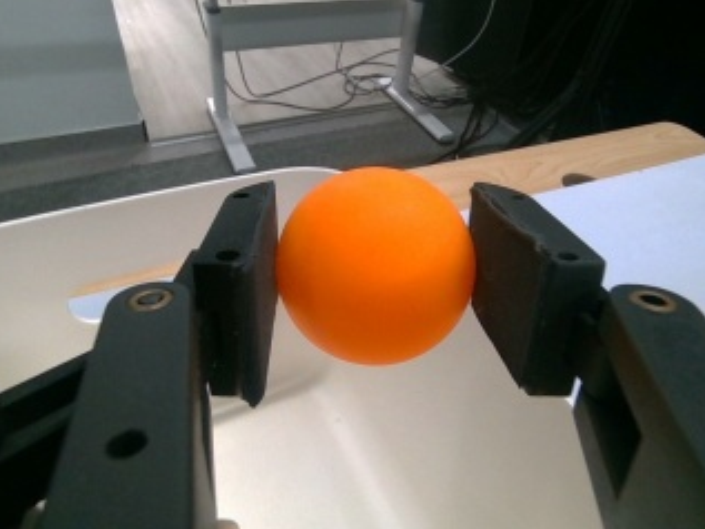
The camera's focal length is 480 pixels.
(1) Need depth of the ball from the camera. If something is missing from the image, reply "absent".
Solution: 10 cm.
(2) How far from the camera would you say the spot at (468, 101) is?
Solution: 217 cm.
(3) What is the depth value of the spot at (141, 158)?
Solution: 163 cm.
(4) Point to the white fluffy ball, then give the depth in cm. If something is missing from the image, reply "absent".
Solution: absent
